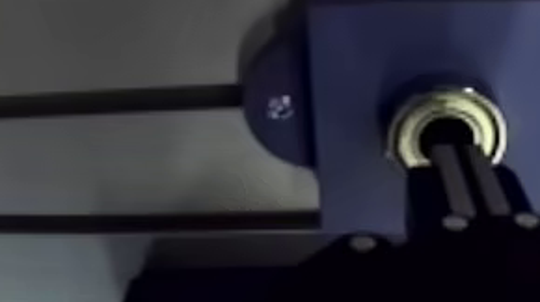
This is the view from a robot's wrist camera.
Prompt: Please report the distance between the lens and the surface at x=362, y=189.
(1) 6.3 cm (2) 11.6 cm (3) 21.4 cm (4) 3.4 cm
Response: 3

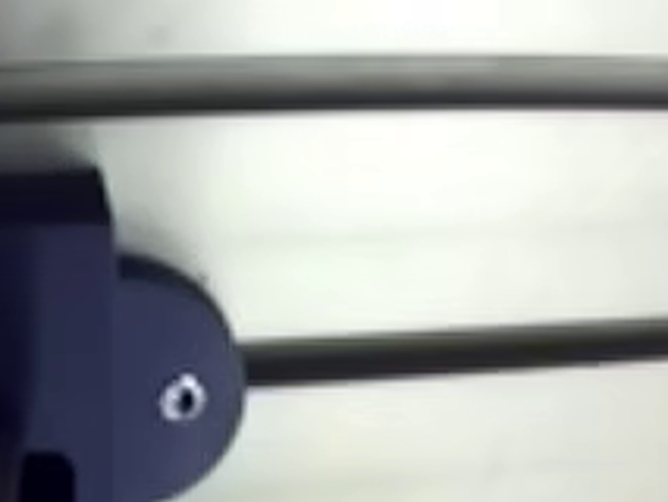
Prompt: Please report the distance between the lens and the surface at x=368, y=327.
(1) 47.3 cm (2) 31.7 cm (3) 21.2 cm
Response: 3

